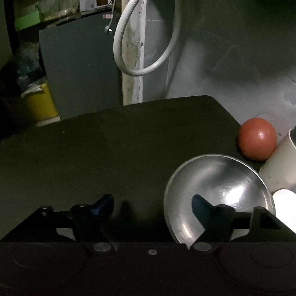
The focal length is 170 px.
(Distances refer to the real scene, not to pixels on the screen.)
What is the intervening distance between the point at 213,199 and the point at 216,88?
0.279m

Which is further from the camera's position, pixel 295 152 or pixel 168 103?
pixel 168 103

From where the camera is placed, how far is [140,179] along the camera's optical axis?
219 mm

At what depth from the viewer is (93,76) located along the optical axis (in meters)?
0.819

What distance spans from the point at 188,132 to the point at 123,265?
0.838 feet

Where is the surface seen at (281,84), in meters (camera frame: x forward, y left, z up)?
(0.195, -0.209, 0.105)

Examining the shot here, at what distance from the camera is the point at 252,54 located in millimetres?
229

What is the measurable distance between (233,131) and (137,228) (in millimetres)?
242

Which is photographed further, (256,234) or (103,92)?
(103,92)

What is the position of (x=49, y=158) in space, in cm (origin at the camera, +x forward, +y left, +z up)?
(23.2, 15.1, -1.4)

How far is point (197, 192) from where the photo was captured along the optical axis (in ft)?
0.577

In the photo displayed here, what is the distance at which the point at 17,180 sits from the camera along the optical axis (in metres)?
0.201

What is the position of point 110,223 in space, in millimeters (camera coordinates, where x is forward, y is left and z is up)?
(177, 43, -85)

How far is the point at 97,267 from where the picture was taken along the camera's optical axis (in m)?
0.046

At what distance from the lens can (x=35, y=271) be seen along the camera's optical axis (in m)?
0.037

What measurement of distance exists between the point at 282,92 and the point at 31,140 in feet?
1.419

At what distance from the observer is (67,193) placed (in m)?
0.198

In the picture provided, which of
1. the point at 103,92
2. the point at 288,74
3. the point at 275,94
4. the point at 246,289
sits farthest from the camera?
the point at 103,92

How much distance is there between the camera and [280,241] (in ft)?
0.160

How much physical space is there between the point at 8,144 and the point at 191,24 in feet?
1.651

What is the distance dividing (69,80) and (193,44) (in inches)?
26.60

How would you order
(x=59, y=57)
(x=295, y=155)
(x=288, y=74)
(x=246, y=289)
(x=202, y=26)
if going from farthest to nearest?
1. (x=59, y=57)
2. (x=202, y=26)
3. (x=288, y=74)
4. (x=295, y=155)
5. (x=246, y=289)

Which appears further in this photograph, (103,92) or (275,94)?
(103,92)
